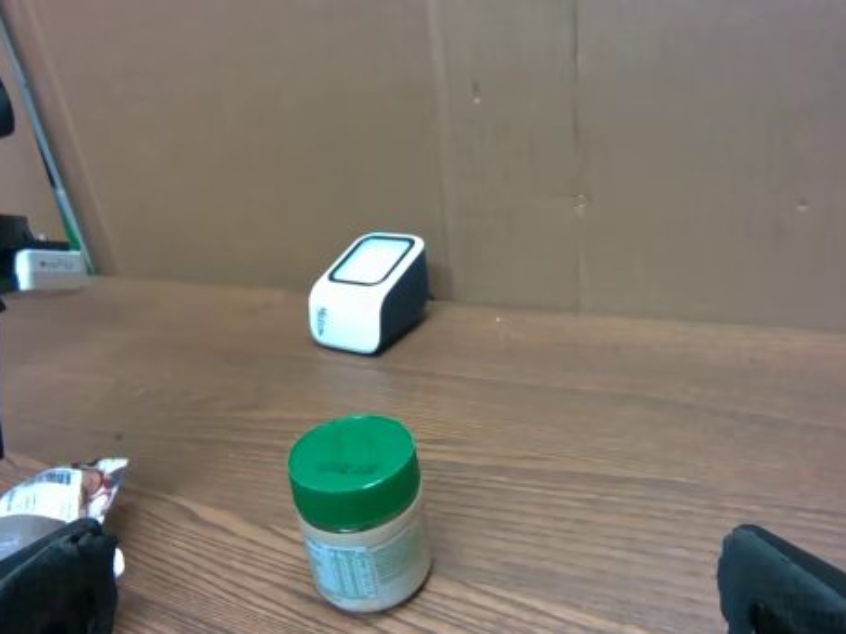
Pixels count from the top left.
Q1. Is the breadth of the green-lidded jar near <352, 462> smaller than 4 cm?
A1. No

Q2. How long is the green-lidded jar near <352, 462> in centimeters?
A2. Roughly 10.0 cm

Q3. Estimate how far from the lens the green-lidded jar near <352, 462> is. (in centimeters)
A3. Roughly 30.1 cm

Q4. Depth of the white label near <47, 495> from the viewer in centimeters?
A4. Roughly 34.5 cm

